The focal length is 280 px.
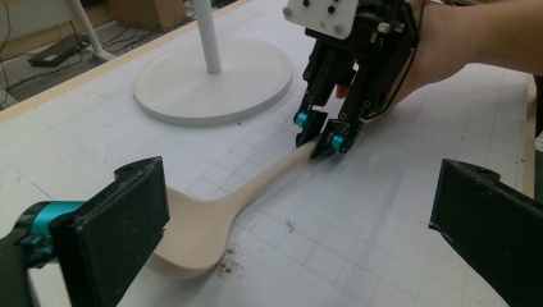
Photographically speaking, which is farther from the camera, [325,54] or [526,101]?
[526,101]

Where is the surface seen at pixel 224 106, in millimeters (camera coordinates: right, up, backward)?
(-53, 53, -315)

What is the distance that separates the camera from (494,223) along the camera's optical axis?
7.0 cm

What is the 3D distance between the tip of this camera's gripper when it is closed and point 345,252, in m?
0.116

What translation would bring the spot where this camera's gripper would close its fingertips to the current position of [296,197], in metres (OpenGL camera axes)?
(0.011, -0.030, -0.123)

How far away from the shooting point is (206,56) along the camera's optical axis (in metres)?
0.352

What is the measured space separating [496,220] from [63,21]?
2.301 meters

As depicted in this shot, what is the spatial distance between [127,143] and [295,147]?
0.580 ft

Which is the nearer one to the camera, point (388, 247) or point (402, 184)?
point (388, 247)

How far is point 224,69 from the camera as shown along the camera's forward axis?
0.374m

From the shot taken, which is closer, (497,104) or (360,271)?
(360,271)

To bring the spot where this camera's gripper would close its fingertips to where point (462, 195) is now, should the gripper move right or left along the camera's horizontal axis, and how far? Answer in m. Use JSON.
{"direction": "right", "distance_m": 0.047}

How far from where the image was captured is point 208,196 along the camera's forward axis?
0.241 m

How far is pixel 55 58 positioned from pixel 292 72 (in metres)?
2.061

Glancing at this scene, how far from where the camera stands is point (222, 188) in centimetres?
24.6

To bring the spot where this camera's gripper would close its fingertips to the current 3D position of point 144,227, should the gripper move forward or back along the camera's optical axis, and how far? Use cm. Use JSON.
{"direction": "back", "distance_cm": 3.7}

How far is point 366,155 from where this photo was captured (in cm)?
26.8

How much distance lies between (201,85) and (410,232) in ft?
0.917

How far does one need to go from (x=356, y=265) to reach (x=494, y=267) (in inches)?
5.21

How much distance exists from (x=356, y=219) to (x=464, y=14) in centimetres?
18.5

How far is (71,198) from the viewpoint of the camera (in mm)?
244

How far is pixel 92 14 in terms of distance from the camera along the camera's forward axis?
2.143 meters

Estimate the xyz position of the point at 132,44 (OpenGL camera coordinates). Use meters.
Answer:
(-0.983, 0.774, -1.951)

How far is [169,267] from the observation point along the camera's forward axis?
0.163 m

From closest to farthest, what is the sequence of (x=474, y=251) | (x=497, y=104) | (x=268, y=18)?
1. (x=474, y=251)
2. (x=497, y=104)
3. (x=268, y=18)

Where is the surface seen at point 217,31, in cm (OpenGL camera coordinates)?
(-9.8, 22.0, -49.8)

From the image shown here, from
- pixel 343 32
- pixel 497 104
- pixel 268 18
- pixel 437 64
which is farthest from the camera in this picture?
pixel 268 18
